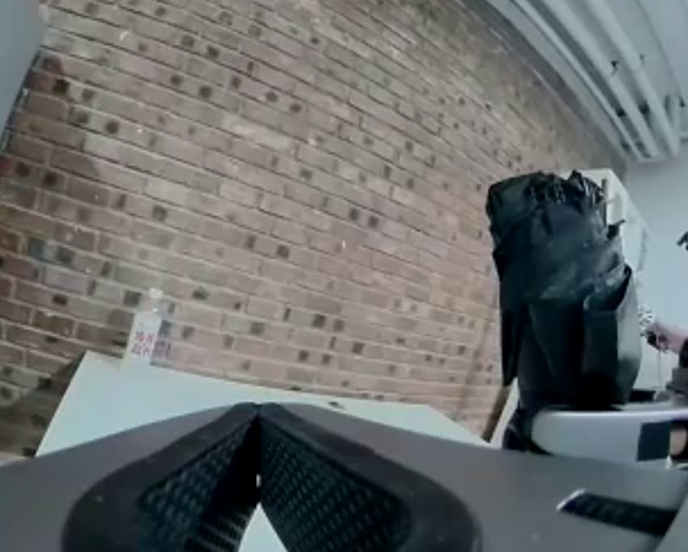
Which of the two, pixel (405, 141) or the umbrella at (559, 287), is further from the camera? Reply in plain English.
Of pixel (405, 141) and the umbrella at (559, 287), the one sitting further away is pixel (405, 141).
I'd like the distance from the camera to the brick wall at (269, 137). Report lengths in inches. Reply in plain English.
The brick wall at (269, 137) has a depth from the camera of 34.6in.
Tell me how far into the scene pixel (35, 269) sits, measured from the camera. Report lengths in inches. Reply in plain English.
Along the camera's viewing axis, pixel (35, 269) is 23.8in out.
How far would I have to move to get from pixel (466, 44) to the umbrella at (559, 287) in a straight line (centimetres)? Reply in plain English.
As the crow flies, pixel (466, 44) to the umbrella at (559, 287) is 150.5cm.
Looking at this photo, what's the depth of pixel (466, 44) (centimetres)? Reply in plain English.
In this image, the depth of pixel (466, 44) is roughly 127.3cm.
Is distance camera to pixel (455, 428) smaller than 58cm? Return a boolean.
false
